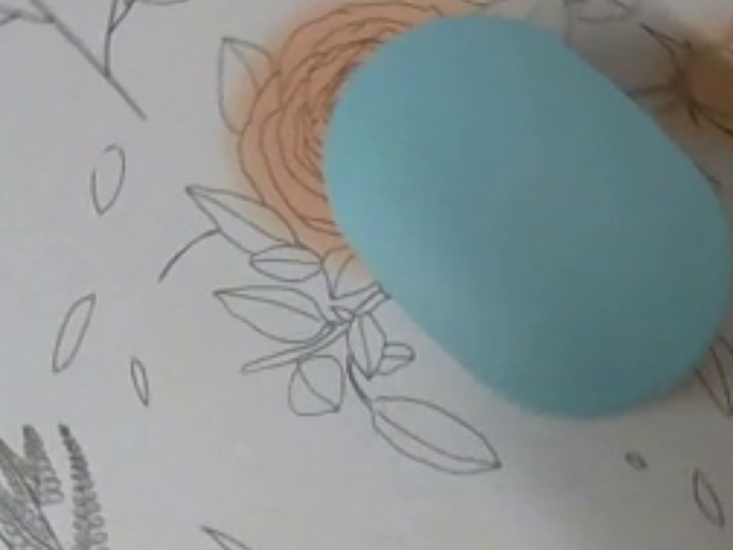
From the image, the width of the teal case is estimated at 4.0 cm.
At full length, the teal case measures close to 5.9 cm.
